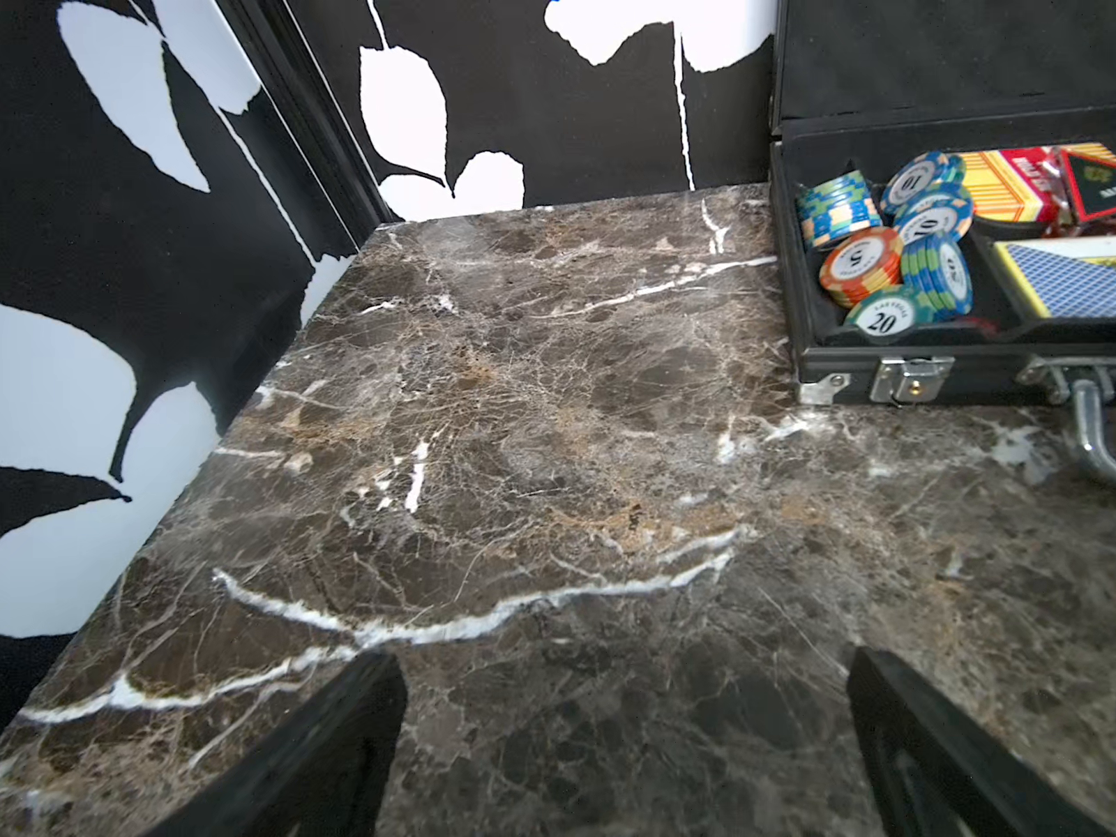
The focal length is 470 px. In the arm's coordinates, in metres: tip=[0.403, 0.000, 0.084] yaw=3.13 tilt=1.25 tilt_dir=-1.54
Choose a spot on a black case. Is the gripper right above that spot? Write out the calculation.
Black case: at (898, 79)
Spot straight below the gripper: (654, 749)
Offset right in the image ≈ 0.182 m
Offset up in the image ≈ 0.324 m
Image right, in the arm's axes = (cos(yaw), sin(yaw)) = (cos(3.13), sin(3.13)) = (-1.000, 0.012)
Image up, in the arm's axes = (-sin(yaw), cos(yaw)) = (-0.012, -1.000)
Move = offset right × image right + offset up × image up = 0.182 × (-1.000, 0.012) + 0.324 × (-0.012, -1.000) = (-0.186, -0.322) m
Target = tip + move = (0.403, 0.000) + (-0.186, -0.322) = (0.217, -0.322) m
Distance to move = √((-0.186)² + (-0.322)²) = 0.372 m
Lined up (within 0.02 m)? 0.372 ≥ 0.02, so no
